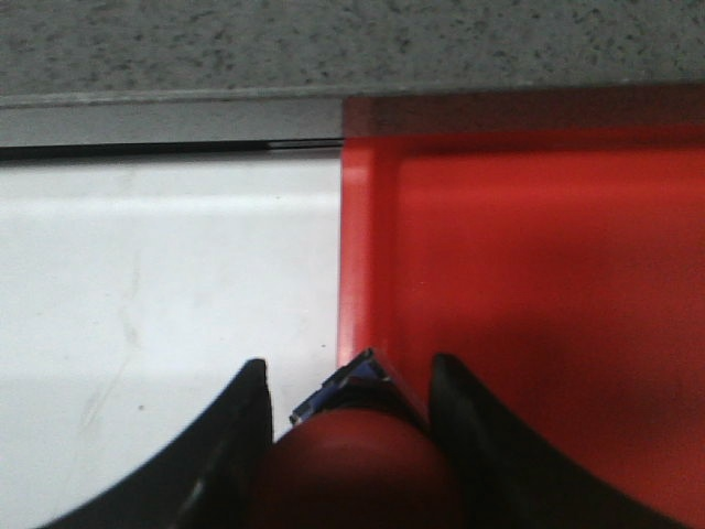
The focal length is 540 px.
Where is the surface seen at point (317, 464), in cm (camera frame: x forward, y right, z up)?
(8.7, -0.5, -3.4)

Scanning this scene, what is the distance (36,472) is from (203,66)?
20.3cm

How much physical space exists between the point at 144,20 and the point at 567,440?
239mm

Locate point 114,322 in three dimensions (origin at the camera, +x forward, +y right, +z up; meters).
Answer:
(0.261, -0.112, -0.034)

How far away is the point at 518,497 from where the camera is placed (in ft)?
0.217

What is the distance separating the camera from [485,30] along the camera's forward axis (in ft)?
0.560

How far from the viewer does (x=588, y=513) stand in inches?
2.46

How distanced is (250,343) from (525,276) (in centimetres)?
13.3

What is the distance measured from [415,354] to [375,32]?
0.461ft

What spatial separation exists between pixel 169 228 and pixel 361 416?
0.198 meters

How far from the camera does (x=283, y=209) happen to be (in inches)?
10.38

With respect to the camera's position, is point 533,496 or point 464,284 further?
point 464,284

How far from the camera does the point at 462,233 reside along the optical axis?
258 millimetres

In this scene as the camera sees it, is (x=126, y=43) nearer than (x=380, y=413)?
No

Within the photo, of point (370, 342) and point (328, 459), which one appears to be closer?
point (328, 459)

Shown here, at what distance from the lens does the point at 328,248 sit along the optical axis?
0.849 feet

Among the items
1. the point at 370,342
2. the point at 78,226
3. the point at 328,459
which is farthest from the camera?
the point at 78,226

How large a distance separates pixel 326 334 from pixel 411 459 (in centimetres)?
16.5

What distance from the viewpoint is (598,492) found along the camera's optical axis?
6.7 centimetres

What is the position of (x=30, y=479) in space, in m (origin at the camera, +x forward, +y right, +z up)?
(0.252, -0.147, -0.105)

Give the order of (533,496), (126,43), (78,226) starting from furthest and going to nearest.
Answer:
(78,226) > (126,43) > (533,496)

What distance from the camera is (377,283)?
231 mm

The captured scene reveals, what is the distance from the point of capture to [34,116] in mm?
191
